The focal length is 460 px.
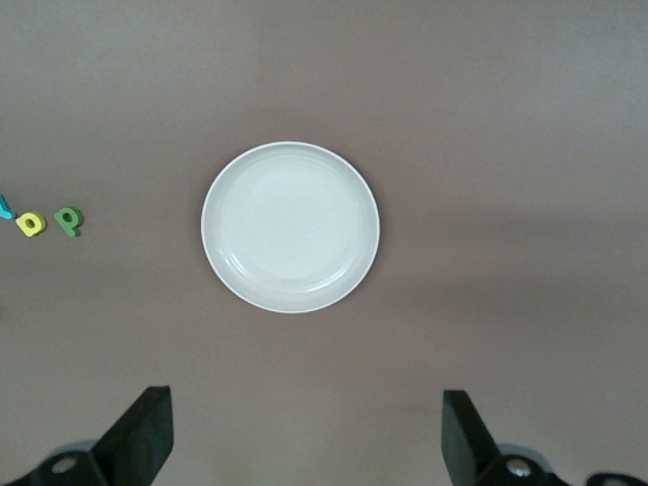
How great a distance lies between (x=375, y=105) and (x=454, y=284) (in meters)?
0.23

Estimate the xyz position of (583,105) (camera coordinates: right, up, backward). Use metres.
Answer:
(0.289, 0.154, -0.494)

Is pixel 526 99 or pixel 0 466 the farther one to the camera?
pixel 0 466

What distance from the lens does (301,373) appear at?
59.7cm

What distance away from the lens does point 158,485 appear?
0.65 m

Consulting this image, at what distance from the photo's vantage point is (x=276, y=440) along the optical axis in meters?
0.63

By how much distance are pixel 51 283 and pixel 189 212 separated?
0.20 meters

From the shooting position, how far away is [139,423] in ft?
0.42

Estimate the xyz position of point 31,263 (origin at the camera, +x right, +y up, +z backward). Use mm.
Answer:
(-350, -24, -562)

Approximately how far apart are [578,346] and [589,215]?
0.17 meters

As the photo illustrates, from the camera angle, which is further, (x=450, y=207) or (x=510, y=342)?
(x=510, y=342)

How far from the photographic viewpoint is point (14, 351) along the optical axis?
1.958 feet

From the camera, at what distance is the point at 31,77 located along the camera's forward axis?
19.72 inches

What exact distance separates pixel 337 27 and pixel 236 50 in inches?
4.33

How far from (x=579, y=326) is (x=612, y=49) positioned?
0.33m

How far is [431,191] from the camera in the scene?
525 millimetres

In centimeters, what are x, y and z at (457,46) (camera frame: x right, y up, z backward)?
(14.3, 21.0, -48.1)

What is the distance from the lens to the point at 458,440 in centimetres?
12.8

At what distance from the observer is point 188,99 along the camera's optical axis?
19.83 inches

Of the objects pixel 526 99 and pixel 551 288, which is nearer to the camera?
pixel 526 99

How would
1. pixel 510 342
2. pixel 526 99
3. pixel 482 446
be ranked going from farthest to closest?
pixel 510 342 > pixel 526 99 > pixel 482 446

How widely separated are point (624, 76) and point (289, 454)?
2.037ft

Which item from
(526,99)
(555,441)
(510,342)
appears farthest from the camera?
(555,441)
